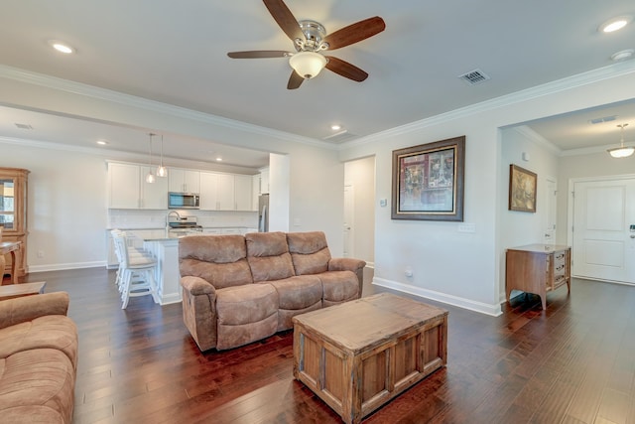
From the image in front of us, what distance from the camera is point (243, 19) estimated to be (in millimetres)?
2039

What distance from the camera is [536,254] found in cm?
371

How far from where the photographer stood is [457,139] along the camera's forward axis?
12.2 feet

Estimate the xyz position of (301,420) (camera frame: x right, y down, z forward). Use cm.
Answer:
(-10, 124, 167)

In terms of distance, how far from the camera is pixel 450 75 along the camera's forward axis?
2797mm

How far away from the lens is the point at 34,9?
193 centimetres

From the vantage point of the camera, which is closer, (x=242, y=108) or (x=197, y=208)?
(x=242, y=108)

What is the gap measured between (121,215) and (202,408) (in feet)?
19.9

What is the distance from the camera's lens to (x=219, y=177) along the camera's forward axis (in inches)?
295

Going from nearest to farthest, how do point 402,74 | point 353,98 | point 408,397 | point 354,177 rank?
point 408,397
point 402,74
point 353,98
point 354,177

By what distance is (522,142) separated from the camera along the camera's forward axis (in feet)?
14.3

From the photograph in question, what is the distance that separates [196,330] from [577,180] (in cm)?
717

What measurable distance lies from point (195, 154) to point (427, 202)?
16.1ft

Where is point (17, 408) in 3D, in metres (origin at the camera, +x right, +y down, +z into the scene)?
(-1.13, 0.74, 1.05)

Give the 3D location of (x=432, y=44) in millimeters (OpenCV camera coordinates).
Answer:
(934, -1366, 2283)

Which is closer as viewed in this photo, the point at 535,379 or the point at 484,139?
the point at 535,379

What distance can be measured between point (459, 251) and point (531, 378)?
72.1 inches

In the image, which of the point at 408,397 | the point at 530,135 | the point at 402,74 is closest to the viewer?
the point at 408,397

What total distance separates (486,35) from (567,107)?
1.47 m

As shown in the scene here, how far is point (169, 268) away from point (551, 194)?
23.0 ft

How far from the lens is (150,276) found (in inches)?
164

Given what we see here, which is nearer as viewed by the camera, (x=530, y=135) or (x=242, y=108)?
(x=242, y=108)

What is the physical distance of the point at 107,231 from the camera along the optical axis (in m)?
6.09
